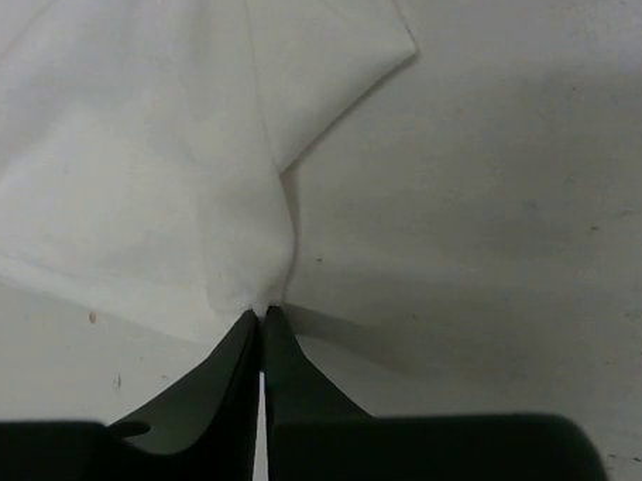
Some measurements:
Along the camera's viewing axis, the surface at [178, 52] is 14.1 centimeters out.
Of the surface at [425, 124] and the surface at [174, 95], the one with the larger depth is the surface at [174, 95].
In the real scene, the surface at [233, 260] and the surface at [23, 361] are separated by 16.5 centimeters, point to point.
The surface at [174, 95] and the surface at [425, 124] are 7.1 centimeters apart.
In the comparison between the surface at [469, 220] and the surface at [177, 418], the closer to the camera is the surface at [177, 418].
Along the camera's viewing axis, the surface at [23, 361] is 25.4 centimeters out.
